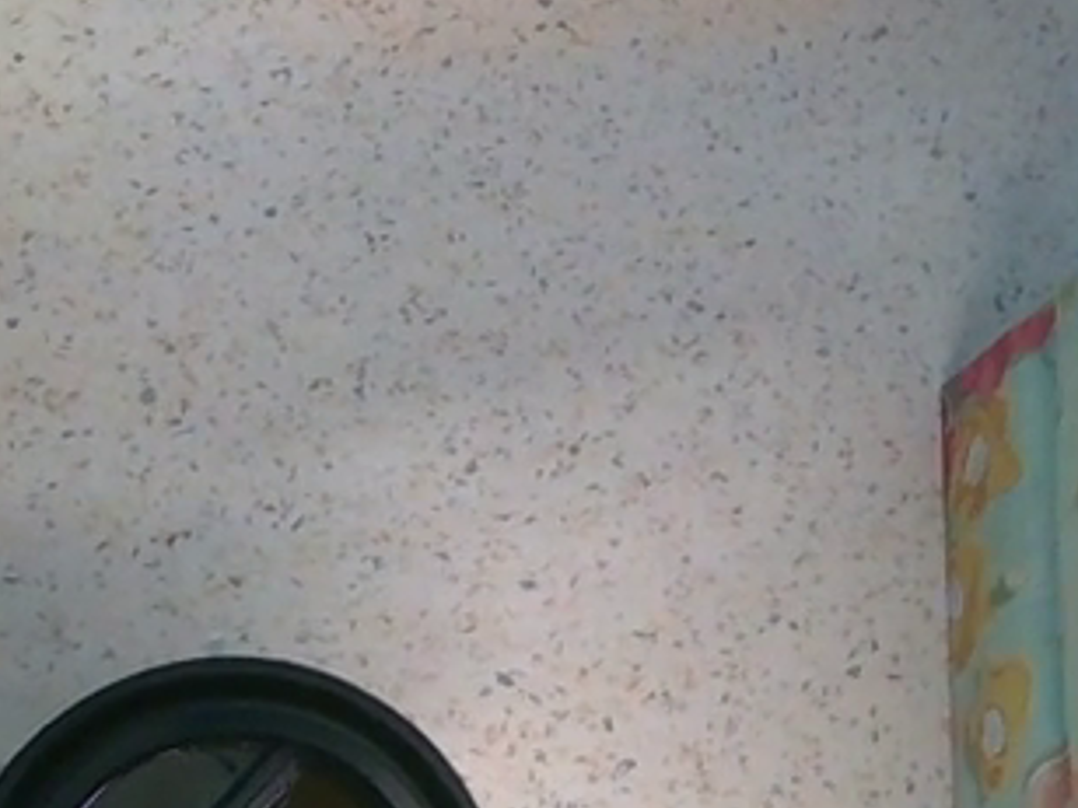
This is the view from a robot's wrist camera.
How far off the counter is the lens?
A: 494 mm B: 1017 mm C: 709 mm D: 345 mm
D
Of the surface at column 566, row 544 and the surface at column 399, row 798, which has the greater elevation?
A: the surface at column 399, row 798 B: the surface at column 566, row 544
A
